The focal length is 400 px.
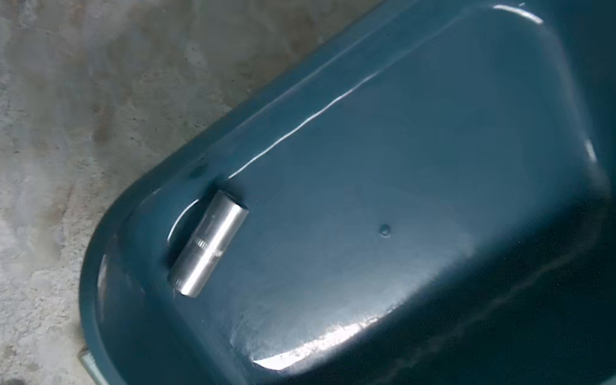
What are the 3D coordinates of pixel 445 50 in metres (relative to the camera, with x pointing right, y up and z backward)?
(0.063, 0.061, -0.205)

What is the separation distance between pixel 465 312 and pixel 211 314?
0.449ft

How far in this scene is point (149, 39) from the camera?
0.612 feet

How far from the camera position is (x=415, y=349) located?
217 millimetres

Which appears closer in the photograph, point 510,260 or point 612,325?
point 612,325

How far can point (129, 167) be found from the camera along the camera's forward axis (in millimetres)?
190

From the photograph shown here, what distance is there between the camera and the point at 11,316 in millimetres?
187

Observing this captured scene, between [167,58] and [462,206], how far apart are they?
0.521ft

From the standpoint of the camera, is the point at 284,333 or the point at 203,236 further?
the point at 284,333

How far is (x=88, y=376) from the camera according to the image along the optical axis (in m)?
0.197

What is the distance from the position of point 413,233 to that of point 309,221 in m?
0.055

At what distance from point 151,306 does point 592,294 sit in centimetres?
21.7

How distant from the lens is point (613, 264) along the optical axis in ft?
0.711

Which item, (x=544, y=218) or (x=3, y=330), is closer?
(x=3, y=330)

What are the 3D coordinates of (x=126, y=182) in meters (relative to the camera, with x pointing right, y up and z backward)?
(-0.088, 0.004, -0.190)

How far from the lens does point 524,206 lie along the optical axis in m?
0.220

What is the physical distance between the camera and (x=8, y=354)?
0.618 feet

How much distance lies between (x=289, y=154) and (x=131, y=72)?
0.080 meters

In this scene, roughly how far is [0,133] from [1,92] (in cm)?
1.7

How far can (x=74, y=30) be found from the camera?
0.181 metres

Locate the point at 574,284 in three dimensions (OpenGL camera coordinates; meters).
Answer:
(0.138, -0.046, -0.218)
